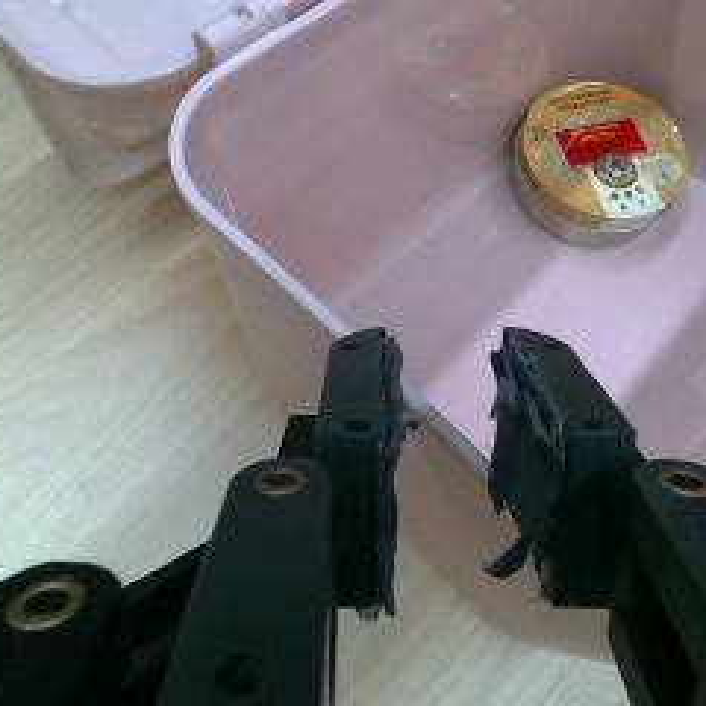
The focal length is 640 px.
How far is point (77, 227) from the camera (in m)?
0.261
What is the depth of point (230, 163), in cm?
16.8
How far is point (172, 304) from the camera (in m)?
0.250
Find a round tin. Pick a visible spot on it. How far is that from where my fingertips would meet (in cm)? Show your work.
Where the fingertips would meet: pixel (445, 395), depth: about 11.4 cm
Round tin: pixel (601, 163), depth: about 25.7 cm
Ahead = object depth - fingertip depth = 25.7 - 11.4 = 14.3 cm
Right of the fingertips: about 7.5 cm
Down from the fingertips: about -8.4 cm
Distance = sqrt(ahead^2 + right^2 + down^2) = sqrt(14.3^2 + 7.5^2 + (-8.4)^2) = 18.2 cm
